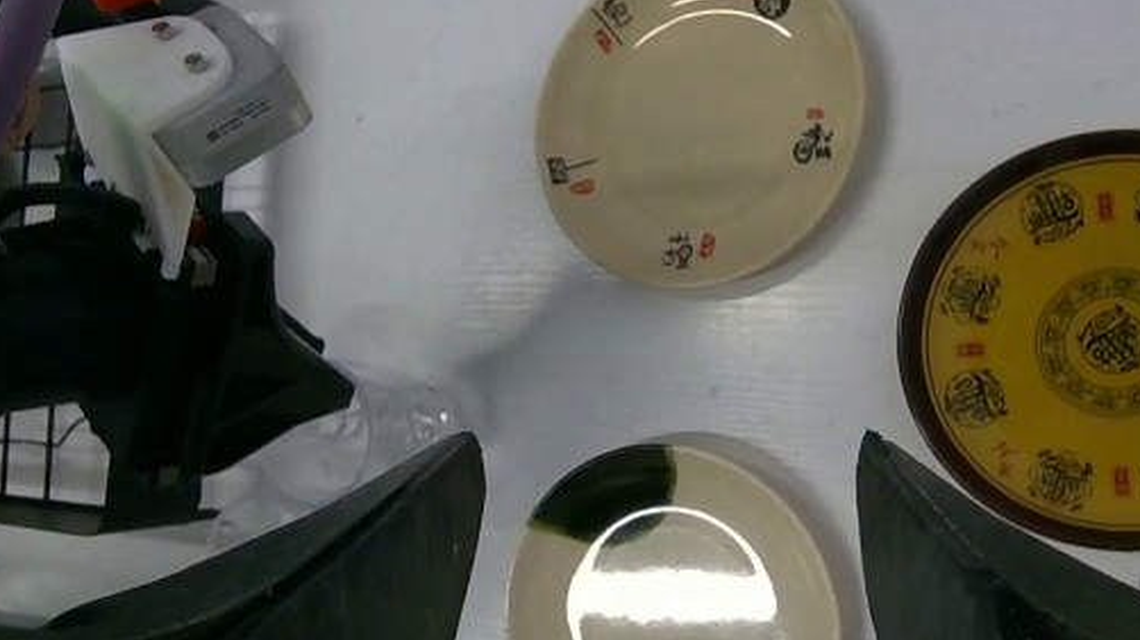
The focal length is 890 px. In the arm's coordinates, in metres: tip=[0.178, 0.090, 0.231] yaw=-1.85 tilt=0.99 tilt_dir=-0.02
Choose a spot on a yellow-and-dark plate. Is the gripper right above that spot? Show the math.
Yellow-and-dark plate: at (1129, 339)
Where the gripper would land: (894, 432)
Gap right in the picture ≈ 0.087 m
Gap up in the picture ≈ 0.035 m
Picture right, in the arm's axes = (cos(yaw), sin(yaw)) = (cos(-1.85), sin(-1.85)) = (-0.276, -0.961)
Picture up, in the arm's axes = (-sin(yaw), cos(yaw)) = (0.961, -0.276)
Move = gap right · picture right + gap up · picture up = 0.087 · (-0.276, -0.961) + 0.035 · (0.961, -0.276) = (0.010, -0.093) m
Target = tip + move = (0.178, 0.090) + (0.010, -0.093) = (0.188, -0.003) m
Distance to move = √(0.010² + (-0.093)²) = 0.094 m
Lined up (within 0.02 m)? 0.094 ≥ 0.02, so no
